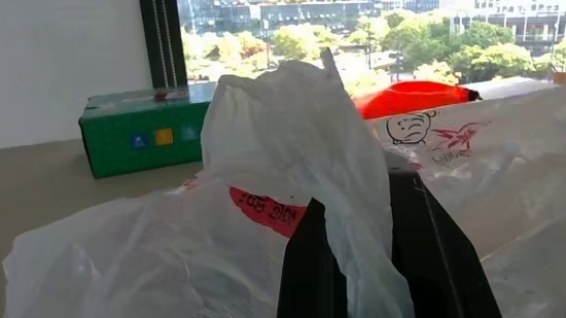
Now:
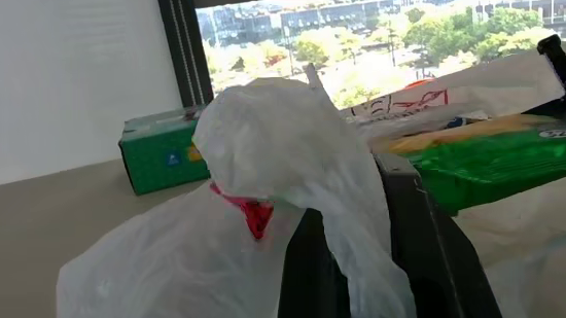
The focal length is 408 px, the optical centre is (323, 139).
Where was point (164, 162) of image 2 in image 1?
[128, 144]
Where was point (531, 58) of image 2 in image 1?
moved
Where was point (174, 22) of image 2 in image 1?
out of view
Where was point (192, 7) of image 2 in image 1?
out of view
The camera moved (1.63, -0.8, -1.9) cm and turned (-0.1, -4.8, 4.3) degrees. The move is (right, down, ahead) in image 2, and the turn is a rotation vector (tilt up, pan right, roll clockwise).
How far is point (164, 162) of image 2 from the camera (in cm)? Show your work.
In image 1: (128, 144)
Lens distortion: small
With the camera's turn undone = (128, 144) rotated by (0.1, 4.8, -4.3) degrees = (169, 156)
Parallax in y = 156 - 162 = -6 px, too small to triangulate
Estimated depth: about 43.0 cm
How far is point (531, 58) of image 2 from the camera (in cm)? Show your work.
In image 1: it moved, so can't triangulate
Estimated depth: about 18.3 cm
